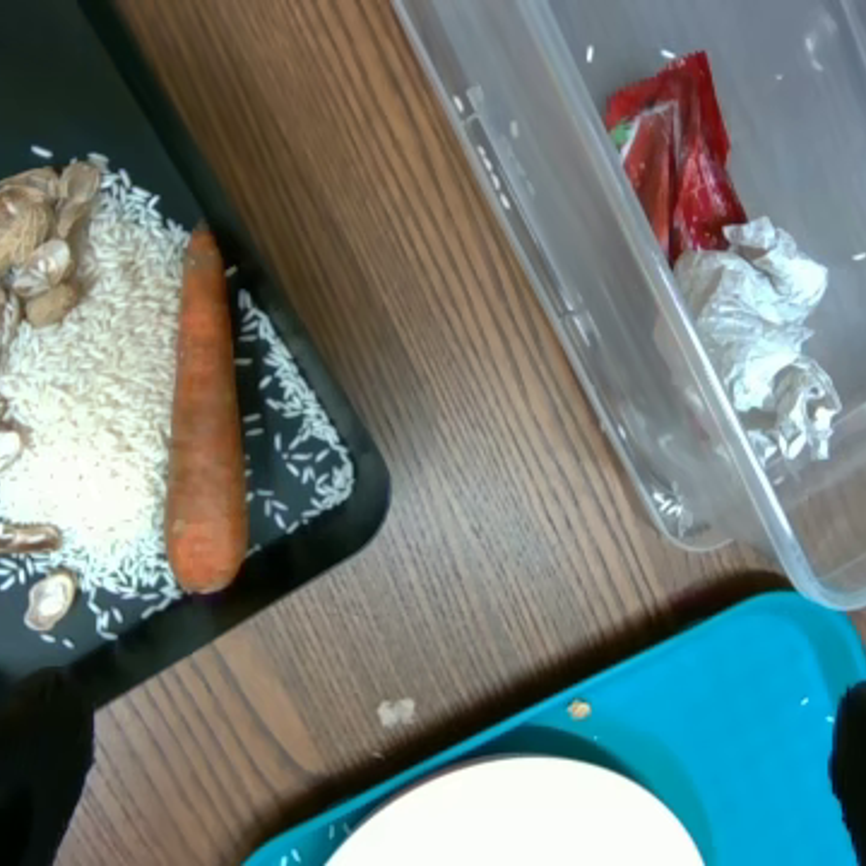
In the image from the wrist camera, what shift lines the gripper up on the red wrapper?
Right by 7.5 cm, then up by 4.6 cm.

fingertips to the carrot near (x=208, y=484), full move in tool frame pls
Left by 8.7 cm, then down by 5.9 cm, then forward by 16.0 cm.

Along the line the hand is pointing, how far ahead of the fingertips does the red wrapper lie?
About 24.0 cm.

